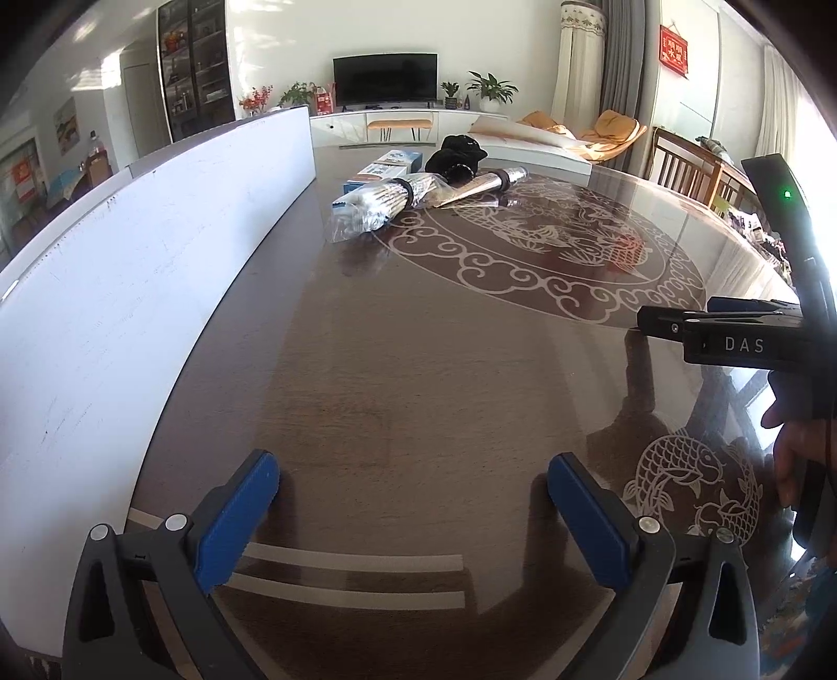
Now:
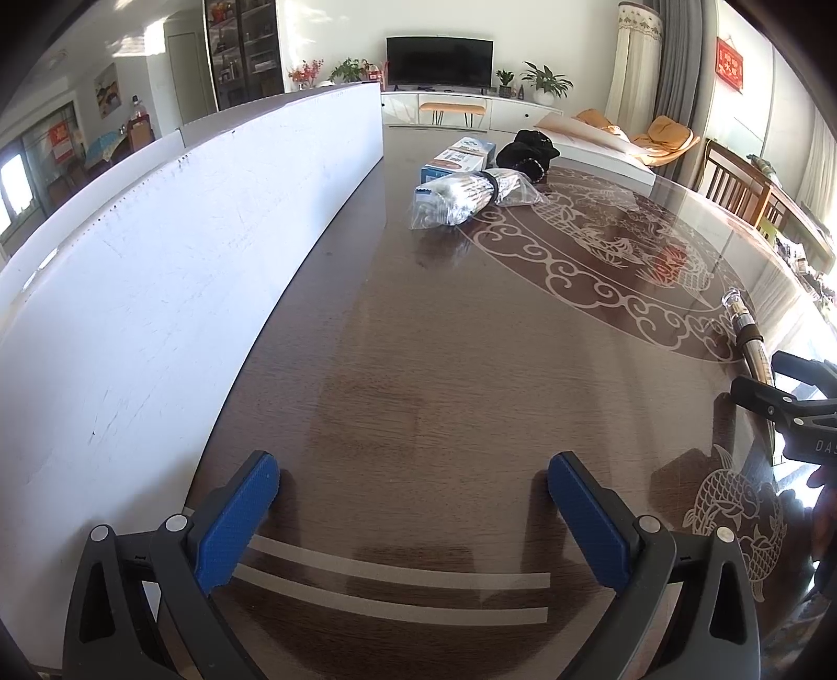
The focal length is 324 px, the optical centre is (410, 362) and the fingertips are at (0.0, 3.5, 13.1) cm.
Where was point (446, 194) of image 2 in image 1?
[360, 203]
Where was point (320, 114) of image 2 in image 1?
[240, 145]
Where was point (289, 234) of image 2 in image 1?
[214, 258]
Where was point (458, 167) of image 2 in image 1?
[378, 178]
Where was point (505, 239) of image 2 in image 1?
[420, 241]
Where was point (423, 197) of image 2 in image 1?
[340, 210]
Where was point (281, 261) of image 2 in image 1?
[208, 283]
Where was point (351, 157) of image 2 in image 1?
[277, 182]
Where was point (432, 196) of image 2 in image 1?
[347, 207]
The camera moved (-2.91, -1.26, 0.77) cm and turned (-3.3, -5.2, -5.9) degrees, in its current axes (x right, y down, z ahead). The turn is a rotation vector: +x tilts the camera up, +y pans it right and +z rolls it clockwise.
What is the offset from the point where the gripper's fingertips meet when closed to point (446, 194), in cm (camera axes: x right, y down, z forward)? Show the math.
Match in image 1: (360, 203)
Lens distortion: too large to triangulate
Depth ≈ 18.7 cm
Right of the camera ≈ 2.3 cm
Down from the camera ≈ -10.8 cm
Offset = (right, down, depth) - fingertips = (2.3, -10.8, 18.7) - (0.0, 3.5, 13.1) = (2.3, -14.3, 5.6) cm
If I closed now, would that point be between the fingertips? no
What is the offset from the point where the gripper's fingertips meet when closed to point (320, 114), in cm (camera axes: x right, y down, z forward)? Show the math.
Match in image 1: (240, 145)
Lens distortion: too large to triangulate
Depth ≈ 15.8 cm
Right of the camera ≈ -5.8 cm
Down from the camera ≈ -16.0 cm
Offset = (right, down, depth) - fingertips = (-5.8, -16.0, 15.8) - (0.0, 3.5, 13.1) = (-5.8, -19.5, 2.7) cm
If I closed now, would that point be between the fingertips? no
